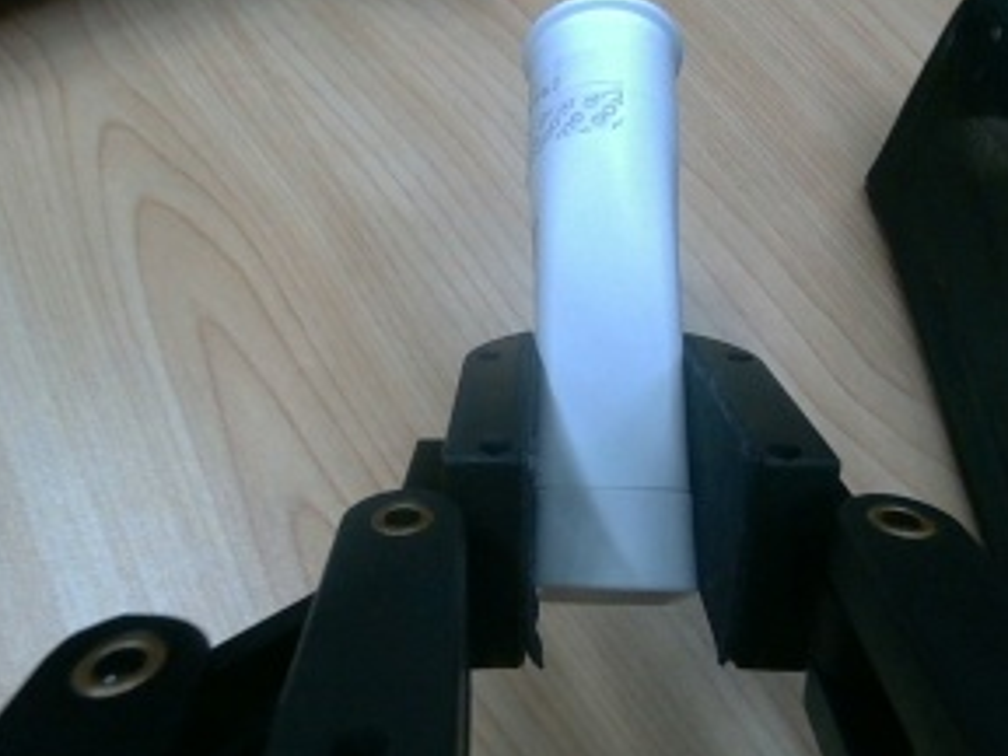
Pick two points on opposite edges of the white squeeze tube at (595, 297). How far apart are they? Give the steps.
Real span ≈ 2.0 cm
Endpoints: (538, 299), (678, 296)
Span in pixels = √((678 − 538)² + (299 − 296)²) = 140 px
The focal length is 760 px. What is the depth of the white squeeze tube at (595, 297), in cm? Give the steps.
Depth = focal length × real span / span in pixels = 760 × 2.0 / 140 = 10.9 cm
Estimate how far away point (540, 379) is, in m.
0.101
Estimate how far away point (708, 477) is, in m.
0.088
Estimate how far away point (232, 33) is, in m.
0.214
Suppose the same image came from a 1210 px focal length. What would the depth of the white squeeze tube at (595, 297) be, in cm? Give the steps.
Depth = focal length × real span / span in pixels = 1210 × 2.0 / 140 = 17.3 cm
